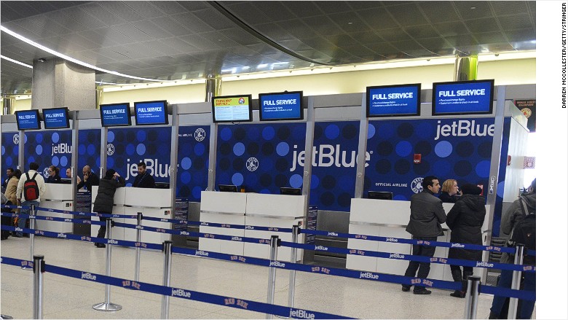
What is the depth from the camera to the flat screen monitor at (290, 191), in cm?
875.8
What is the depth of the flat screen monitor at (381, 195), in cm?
784.8
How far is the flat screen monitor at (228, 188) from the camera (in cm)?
939.8
